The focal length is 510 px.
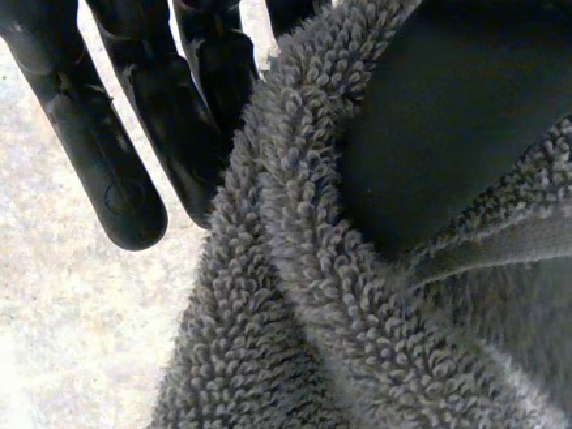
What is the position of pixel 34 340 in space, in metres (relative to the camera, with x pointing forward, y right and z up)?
(0.618, -0.309, -0.156)

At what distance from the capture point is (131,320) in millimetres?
641

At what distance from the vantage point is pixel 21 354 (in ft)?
2.020

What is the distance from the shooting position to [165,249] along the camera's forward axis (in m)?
0.646

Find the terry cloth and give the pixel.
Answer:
(384, 370)

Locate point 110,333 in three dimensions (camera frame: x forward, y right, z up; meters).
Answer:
(0.636, -0.221, -0.150)

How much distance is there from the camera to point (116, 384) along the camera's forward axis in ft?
2.098

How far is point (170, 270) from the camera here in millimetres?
649

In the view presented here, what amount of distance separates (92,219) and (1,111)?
163 mm

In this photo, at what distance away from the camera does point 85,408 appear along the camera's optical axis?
63.3 centimetres

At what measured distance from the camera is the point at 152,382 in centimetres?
64.8

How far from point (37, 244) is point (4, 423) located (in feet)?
0.738

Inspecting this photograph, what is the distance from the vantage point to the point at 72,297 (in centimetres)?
62.6

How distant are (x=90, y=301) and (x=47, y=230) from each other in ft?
0.335

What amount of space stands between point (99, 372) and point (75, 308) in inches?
3.43
